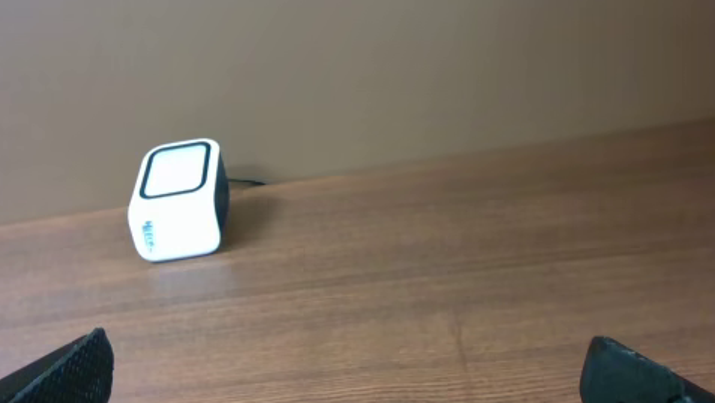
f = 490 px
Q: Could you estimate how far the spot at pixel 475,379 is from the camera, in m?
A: ~0.322 m
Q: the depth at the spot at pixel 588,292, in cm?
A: ~37.9 cm
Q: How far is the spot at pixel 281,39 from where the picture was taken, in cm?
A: ~55.7 cm
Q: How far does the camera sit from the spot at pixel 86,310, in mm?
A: ~445 mm
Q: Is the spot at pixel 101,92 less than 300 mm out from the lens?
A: No
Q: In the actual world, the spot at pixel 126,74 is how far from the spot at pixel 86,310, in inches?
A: ~11.1 in
